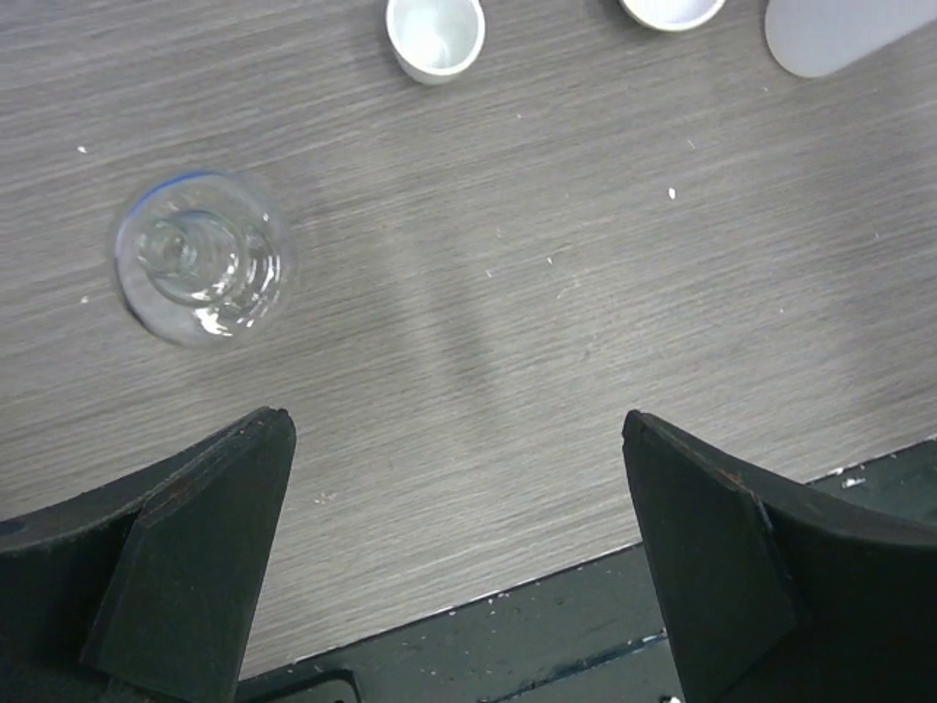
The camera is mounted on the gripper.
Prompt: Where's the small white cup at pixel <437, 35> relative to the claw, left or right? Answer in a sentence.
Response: To center on the small white cup at pixel <437, 35>, the arm must translate left.

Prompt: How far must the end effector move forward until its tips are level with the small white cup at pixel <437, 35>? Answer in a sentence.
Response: The axial distance from the jaws to the small white cup at pixel <437, 35> is 0.220 m.

